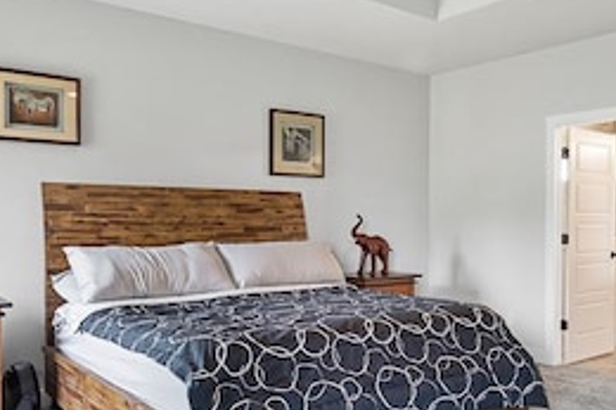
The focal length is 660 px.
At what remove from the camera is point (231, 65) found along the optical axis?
5.01 meters

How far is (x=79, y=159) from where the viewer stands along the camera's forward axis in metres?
4.38

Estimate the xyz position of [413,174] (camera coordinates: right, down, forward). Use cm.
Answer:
(100, -28, 613)

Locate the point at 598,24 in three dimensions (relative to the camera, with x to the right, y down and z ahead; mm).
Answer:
(2059, -1269, 4575)

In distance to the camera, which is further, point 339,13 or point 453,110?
point 453,110

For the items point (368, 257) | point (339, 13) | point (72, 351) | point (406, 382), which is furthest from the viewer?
point (368, 257)

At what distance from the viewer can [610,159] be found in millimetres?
5638

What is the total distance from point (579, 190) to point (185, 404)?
400 cm

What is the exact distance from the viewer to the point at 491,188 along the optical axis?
5696 millimetres

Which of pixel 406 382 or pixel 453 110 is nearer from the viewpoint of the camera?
pixel 406 382

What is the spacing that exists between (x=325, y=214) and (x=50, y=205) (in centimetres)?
216

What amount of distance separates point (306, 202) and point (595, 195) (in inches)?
97.1

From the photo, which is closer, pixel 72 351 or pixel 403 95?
pixel 72 351

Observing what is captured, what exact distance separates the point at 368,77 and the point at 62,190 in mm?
2773

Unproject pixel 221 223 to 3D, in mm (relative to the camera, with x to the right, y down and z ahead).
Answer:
(-609, 141, 4854)

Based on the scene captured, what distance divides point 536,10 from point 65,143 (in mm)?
3156

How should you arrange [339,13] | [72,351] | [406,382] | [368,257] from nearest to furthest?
[406,382] < [72,351] < [339,13] < [368,257]

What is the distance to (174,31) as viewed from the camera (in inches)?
187

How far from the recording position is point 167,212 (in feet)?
15.2

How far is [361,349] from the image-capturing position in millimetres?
2836

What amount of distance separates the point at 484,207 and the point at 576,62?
1440mm

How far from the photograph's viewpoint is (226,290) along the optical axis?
4158 mm

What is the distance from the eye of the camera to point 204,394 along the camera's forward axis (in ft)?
7.87
